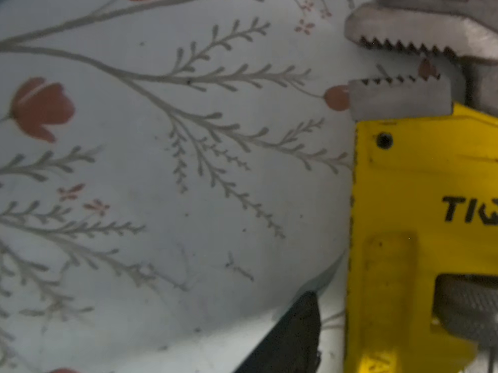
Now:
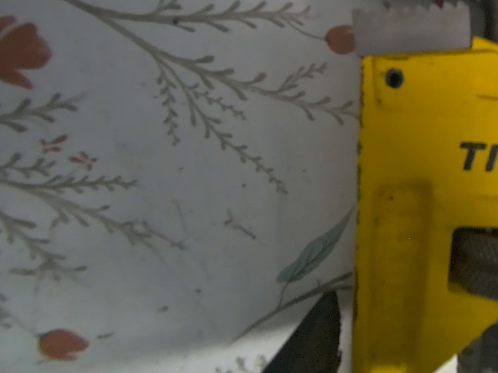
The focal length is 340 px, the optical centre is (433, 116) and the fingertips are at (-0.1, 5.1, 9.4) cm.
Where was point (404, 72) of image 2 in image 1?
[393, 135]
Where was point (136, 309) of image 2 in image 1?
[137, 349]
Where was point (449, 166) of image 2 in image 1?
[432, 218]
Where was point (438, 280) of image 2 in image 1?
[421, 321]
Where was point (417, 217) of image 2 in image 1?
[403, 263]
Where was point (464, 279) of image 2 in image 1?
[445, 321]
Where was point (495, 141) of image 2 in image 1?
[474, 196]
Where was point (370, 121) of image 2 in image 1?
[362, 178]
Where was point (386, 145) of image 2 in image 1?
[376, 199]
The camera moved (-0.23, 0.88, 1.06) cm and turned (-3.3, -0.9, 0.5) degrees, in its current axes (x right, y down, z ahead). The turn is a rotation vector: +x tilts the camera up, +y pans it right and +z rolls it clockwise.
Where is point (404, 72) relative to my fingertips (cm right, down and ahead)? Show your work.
In image 1: (393, 135)
Lens distortion: small, but non-square pixels can throw off triangulation
Depth: about 7.5 cm
Right of the camera = (x - centre x) * depth / focal length = (404 - 433) * 7.5 / 340 = -0.6 cm
Down from the camera = (y - centre y) * depth / focal length = (72 - 116) * 7.5 / 340 = -1.0 cm
From the fingertips = (right, down, depth) - fingertips = (-0.6, -1.0, 7.5) - (-0.1, 5.1, 9.4) = (-0.5, -6.1, -1.9) cm
Would the fingertips close on that exact spot? no
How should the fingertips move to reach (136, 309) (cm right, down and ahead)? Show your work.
In image 1: (137, 349)
Lens distortion: small
Corrected for the turn = (137, 349) rotated by (3.3, 0.9, -0.5) degrees = (159, 321)
Shift in x = 159 - 136 = 23 px
Pixels from centre = 159 - 433 = -274 px
Depth = (focal length * move right - pixels from centre * move ahead) / shift = (340 * (-0.23) - (-274) * 1.06) / 23 = (-78.2 - (-290.44)) / 23 = 212.24 / 23 = 9.2 cm
Right of the camera: about -8.1 cm
Down from the camera: about 4.9 cm
From the fingertips = (right, down, depth) - fingertips = (-8.1, 4.9, 9.2) - (-0.1, 5.1, 9.4) = (-8.0, -0.2, -0.2) cm
Would the fingertips close on that exact spot? no
